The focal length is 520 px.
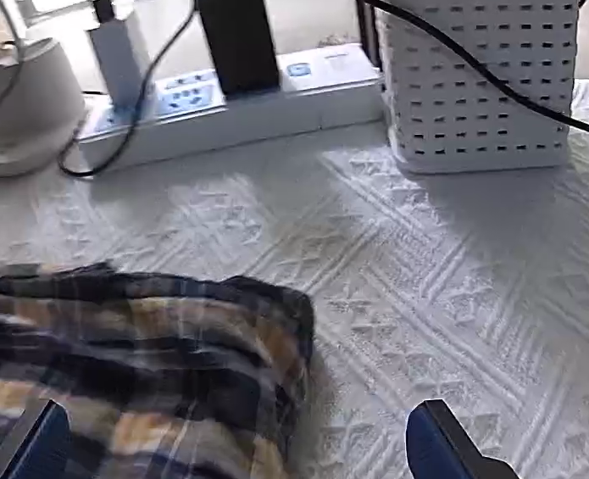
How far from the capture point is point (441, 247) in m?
0.224

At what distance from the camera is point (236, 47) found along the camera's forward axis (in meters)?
0.285

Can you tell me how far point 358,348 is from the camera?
7.57 inches

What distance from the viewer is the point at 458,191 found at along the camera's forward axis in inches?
9.85

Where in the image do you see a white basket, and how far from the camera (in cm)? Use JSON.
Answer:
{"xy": [513, 30], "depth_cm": 20.6}

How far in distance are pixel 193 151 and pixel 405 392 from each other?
0.200m

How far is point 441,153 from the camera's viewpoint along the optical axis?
0.255 meters

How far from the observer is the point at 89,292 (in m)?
0.180

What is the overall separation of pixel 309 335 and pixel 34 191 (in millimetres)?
232

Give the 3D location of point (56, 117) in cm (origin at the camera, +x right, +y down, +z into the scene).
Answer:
(-17.6, -9.4, 35.7)

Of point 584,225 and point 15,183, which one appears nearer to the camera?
point 584,225

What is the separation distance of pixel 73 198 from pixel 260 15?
0.157 m

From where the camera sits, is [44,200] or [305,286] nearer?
[305,286]

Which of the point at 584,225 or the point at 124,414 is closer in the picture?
the point at 124,414

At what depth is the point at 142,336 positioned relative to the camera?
6.63 inches

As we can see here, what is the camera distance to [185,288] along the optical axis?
175 mm

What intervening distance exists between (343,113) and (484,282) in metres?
0.144

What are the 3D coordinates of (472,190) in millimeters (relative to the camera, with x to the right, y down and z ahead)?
(89, -25, 249)
